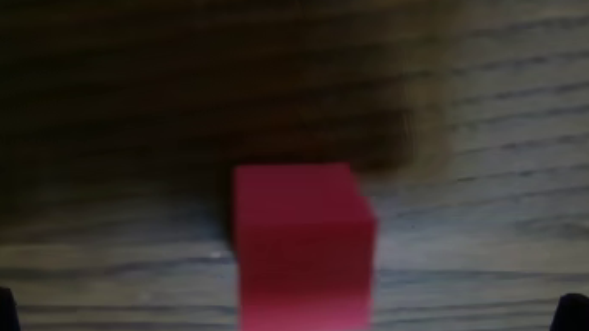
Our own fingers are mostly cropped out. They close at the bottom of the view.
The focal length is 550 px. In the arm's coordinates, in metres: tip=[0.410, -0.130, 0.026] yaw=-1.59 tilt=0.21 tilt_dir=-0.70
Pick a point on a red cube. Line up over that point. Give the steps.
Red cube: at (304, 248)
Going straight down, the gripper lands at: (275, 303)
Offset right in the picture ≈ 0.005 m
Offset up in the picture ≈ 0.011 m
Picture right, in the arm's axes = (cos(yaw), sin(yaw)) = (cos(-1.59), sin(-1.59)) = (-0.019, -1.000)
Picture up, in the arm's axes = (-sin(yaw), cos(yaw)) = (1.000, -0.019)
Move = offset right * picture right + offset up * picture up = 0.005 * (-0.019, -1.000) + 0.011 * (1.000, -0.019) = (0.011, -0.005) m
Goal = tip + move = (0.410, -0.130) + (0.011, -0.005) = (0.421, -0.135) m
Length of the move = sqrt(0.011^2 + (-0.005)^2) = 0.012 m
Lined up already (within 0.02 m)? 0.012 < 0.02, so yes
